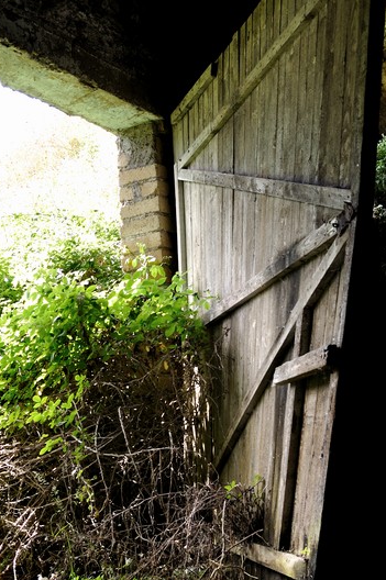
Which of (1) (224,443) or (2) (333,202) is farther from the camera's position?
(1) (224,443)

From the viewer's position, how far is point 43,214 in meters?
6.83

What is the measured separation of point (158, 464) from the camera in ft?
14.6

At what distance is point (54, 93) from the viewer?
533 centimetres

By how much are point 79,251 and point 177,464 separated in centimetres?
206

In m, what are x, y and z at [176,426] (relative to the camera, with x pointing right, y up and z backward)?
(-0.11, -0.93, -4.65)

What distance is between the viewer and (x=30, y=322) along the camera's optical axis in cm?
452

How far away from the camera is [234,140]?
464 centimetres

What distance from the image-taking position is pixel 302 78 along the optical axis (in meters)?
3.93

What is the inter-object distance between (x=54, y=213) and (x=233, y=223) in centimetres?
269

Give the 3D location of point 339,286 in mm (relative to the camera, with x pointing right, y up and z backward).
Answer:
(715, 15, -3458)

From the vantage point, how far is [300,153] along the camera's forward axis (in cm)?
389

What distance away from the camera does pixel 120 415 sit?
4.39 metres

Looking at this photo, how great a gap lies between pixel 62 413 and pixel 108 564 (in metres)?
0.99

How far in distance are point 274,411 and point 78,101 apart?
2931 millimetres

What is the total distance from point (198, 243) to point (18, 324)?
1.45 metres

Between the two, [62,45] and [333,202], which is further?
[62,45]

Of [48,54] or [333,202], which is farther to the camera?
[48,54]

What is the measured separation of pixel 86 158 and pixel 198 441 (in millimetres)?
8435

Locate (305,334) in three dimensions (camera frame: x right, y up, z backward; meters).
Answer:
(0.59, -0.24, -3.71)

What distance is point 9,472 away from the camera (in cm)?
453
